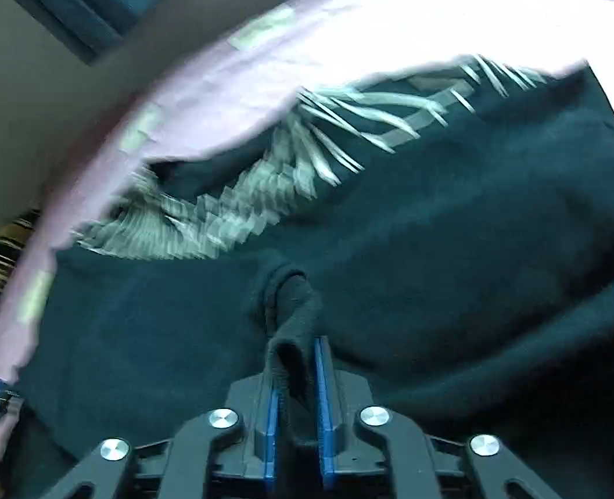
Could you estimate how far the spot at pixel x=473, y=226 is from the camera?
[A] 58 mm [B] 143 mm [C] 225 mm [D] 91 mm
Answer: B
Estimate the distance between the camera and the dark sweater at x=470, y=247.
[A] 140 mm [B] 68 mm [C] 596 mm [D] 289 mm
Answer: A
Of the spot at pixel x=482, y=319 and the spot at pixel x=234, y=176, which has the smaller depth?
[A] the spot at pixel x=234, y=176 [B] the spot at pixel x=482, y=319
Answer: B
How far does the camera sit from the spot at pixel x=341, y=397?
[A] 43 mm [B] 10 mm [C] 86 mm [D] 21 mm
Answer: C
